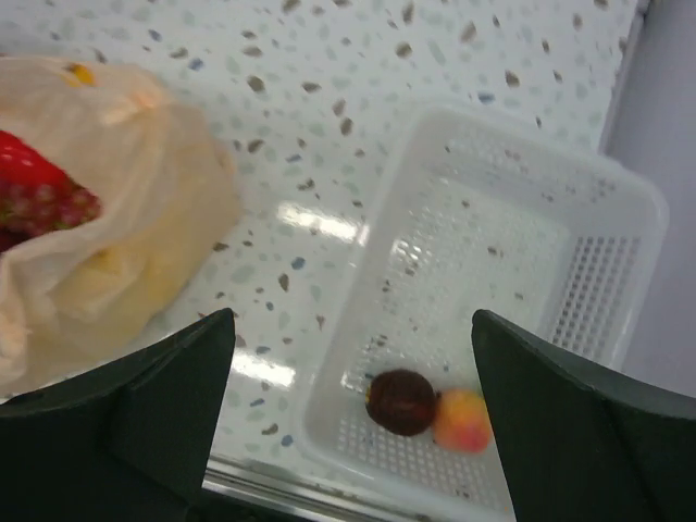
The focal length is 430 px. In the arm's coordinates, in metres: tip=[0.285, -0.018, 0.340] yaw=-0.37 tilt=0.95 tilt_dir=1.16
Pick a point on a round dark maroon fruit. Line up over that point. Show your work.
Round dark maroon fruit: pixel (399, 401)
Spot straight below the gripper: (342, 306)
Offset right in the image: about 0.055 m
Offset up in the image: about -0.093 m
Image right, in the arm's axes = (cos(yaw), sin(yaw)) = (cos(-0.37), sin(-0.37)) = (0.932, -0.362)
Image up, in the arm's axes = (-sin(yaw), cos(yaw)) = (0.362, 0.932)
Move = offset right * image right + offset up * image up = 0.055 * (0.932, -0.362) + (-0.093) * (0.362, 0.932) = (0.018, -0.107) m
Goal = tip + move = (0.285, -0.018) + (0.018, -0.107) = (0.303, -0.125) m
Distance to move = sqrt(0.018^2 + (-0.107)^2) = 0.109 m
Lined up to begin with (within 0.02 m)? 0.109 >= 0.02, so no
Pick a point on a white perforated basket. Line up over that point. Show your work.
White perforated basket: pixel (609, 174)
Spot straight below the gripper: (342, 306)
Offset right in the image: about 0.249 m
Offset up in the image: about 0.121 m
Image right, in the arm's axes = (cos(yaw), sin(yaw)) = (cos(-0.37), sin(-0.37)) = (0.932, -0.362)
Image up, in the arm's axes = (-sin(yaw), cos(yaw)) = (0.362, 0.932)
Move = offset right * image right + offset up * image up = 0.249 * (0.932, -0.362) + 0.121 * (0.362, 0.932) = (0.276, 0.023) m
Goal = tip + move = (0.285, -0.018) + (0.276, 0.023) = (0.561, 0.005) m
Distance to move = sqrt(0.276^2 + 0.023^2) = 0.277 m
Lined up to begin with (within 0.02 m)? 0.277 >= 0.02, so no
